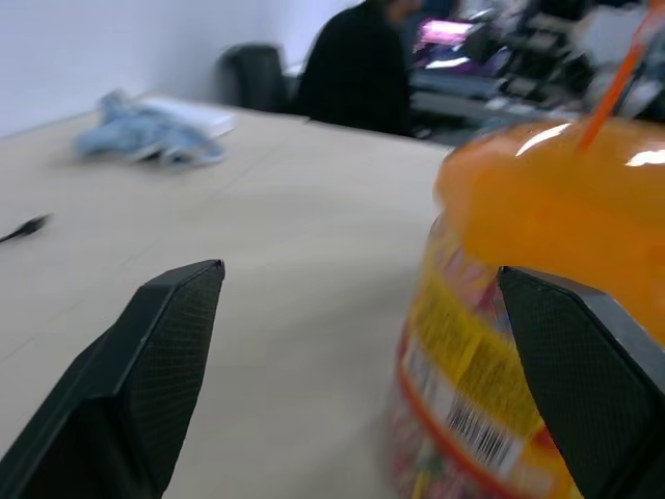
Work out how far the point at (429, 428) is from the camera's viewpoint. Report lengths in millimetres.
174 mm from the camera.
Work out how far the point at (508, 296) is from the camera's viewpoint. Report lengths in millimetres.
99 mm from the camera.
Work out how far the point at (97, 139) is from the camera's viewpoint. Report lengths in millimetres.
554 mm from the camera.
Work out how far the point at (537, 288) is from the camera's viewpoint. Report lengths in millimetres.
85 mm from the camera.
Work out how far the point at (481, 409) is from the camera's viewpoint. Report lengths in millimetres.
147 mm from the camera.
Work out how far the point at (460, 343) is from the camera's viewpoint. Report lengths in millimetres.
150 mm from the camera.
